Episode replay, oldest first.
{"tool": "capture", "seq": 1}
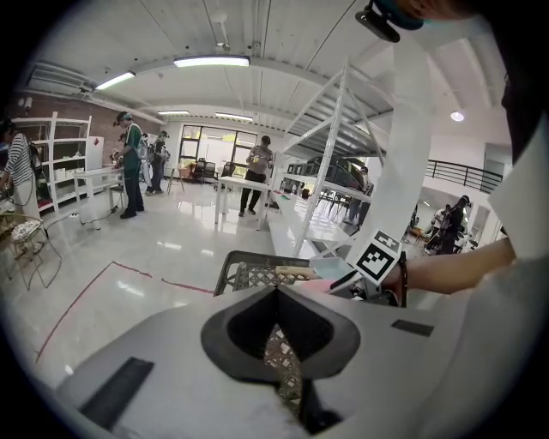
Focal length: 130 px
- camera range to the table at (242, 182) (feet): 6
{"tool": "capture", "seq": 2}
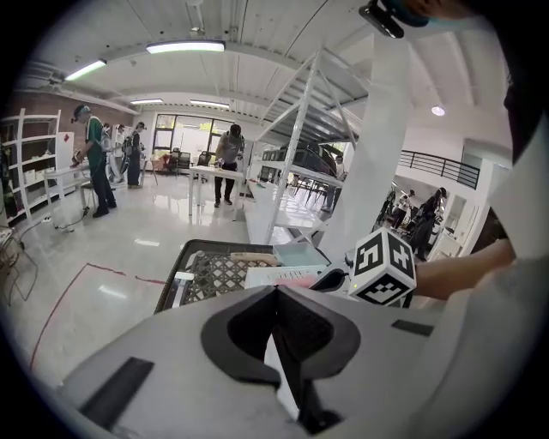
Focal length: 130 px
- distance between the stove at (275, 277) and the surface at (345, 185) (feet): 3
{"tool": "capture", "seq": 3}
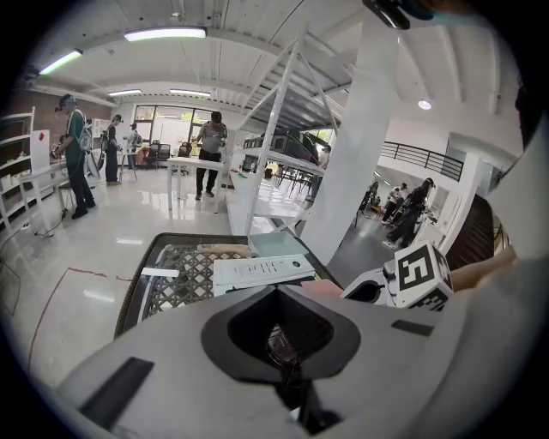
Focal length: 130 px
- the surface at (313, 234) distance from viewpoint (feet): 3
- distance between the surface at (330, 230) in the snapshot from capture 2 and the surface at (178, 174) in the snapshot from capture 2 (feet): 17
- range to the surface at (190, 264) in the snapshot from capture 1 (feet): 4
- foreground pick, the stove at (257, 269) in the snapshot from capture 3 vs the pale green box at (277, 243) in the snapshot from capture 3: stove
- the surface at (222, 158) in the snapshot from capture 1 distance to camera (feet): 15
